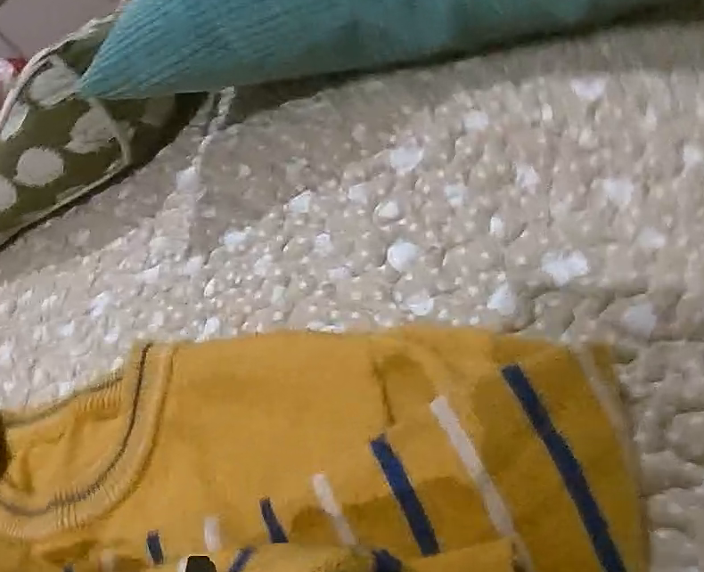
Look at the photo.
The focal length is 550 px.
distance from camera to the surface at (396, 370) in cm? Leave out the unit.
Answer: 16.6
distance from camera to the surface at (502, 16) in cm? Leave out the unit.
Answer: 26.4
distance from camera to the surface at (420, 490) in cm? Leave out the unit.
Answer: 13.6
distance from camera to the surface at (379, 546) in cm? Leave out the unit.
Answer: 13.3
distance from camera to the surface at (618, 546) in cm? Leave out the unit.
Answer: 10.8
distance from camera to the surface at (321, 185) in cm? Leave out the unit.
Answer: 27.3
